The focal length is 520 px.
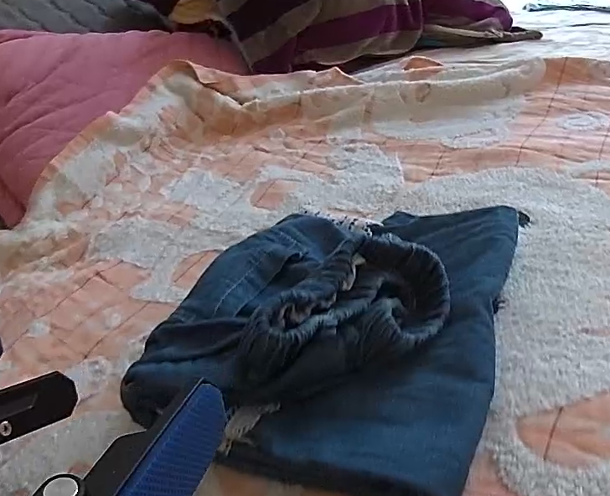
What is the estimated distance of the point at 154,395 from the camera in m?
0.259

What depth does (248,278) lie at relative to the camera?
319mm

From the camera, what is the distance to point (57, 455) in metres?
0.283

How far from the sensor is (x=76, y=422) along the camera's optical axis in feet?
1.001

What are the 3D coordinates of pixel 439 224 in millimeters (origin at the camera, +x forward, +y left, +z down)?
(363, -96, -17)

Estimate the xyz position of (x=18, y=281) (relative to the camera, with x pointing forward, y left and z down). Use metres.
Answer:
(0.489, 0.308, 0.034)

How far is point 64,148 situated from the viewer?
1.968 feet

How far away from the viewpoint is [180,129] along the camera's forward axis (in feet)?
2.268

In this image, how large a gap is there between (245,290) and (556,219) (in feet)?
0.819

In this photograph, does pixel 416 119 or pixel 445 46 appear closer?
pixel 416 119

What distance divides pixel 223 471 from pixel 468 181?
0.339 metres

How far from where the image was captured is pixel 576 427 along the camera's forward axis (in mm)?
215

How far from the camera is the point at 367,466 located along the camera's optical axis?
20.7 cm

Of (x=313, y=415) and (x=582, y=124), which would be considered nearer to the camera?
(x=313, y=415)

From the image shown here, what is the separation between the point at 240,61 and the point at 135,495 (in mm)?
798

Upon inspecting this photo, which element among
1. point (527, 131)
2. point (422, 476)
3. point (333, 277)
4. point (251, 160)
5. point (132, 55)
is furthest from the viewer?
point (132, 55)

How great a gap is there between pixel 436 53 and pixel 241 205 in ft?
1.743

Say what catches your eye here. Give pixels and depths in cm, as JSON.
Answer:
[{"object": "pants", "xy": [345, 347], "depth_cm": 26.2}]
